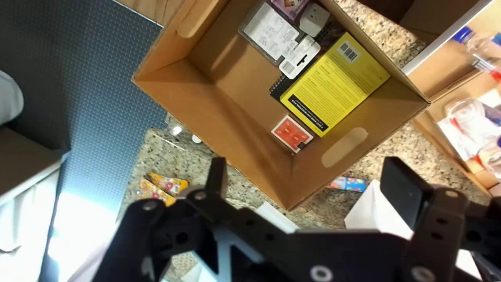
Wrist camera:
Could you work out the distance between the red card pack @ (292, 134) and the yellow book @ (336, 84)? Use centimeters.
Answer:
Approximately 17 cm.
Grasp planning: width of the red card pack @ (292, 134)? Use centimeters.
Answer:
Approximately 7 cm.
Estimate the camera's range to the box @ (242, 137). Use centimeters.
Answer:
Approximately 65 cm.
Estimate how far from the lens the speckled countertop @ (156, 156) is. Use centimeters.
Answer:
Approximately 74 cm.
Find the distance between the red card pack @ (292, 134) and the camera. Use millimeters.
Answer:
Approximately 747 mm.
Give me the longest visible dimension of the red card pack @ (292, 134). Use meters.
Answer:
Approximately 0.09 m.
